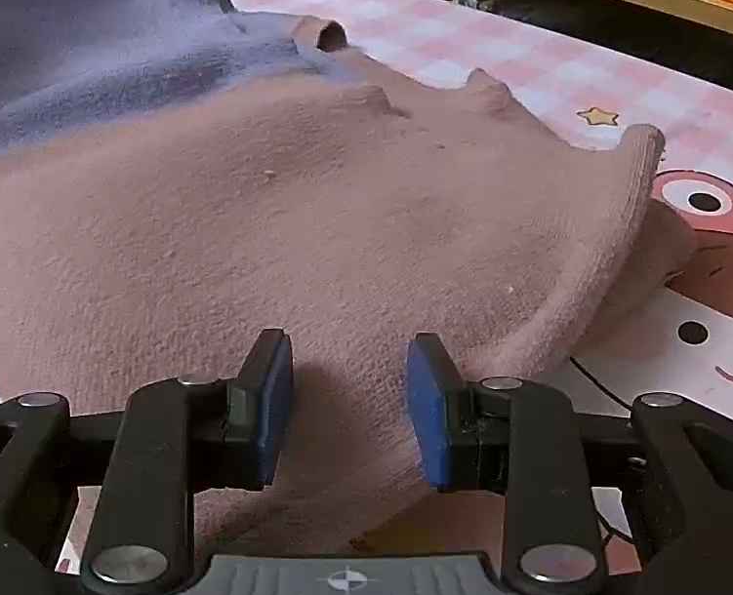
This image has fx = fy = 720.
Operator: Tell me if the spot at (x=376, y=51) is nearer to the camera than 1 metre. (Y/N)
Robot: Y
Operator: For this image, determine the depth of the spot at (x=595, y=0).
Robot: ~48.0 centimetres
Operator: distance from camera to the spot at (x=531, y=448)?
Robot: ~8.1 centimetres
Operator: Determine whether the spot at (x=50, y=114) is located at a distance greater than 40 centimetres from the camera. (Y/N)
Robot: N
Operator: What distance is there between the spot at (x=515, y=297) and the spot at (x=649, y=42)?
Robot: ~37.1 centimetres
